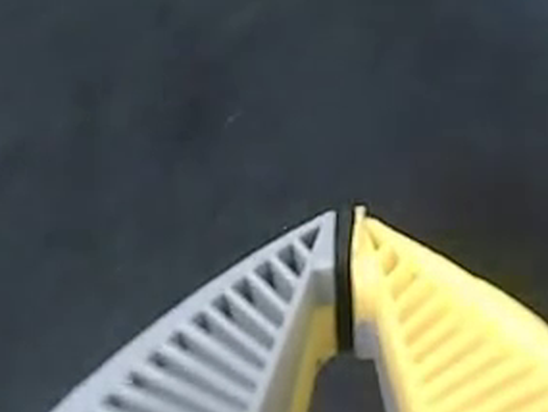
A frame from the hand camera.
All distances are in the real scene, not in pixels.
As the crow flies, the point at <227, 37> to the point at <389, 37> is 30mm.
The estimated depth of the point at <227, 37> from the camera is 164mm.
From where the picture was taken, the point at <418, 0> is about 158mm away.
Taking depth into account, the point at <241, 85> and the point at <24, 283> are 51mm apart.
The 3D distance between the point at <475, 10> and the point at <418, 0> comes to 11mm.
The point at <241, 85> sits 162mm from the camera.
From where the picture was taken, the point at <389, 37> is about 158mm away.
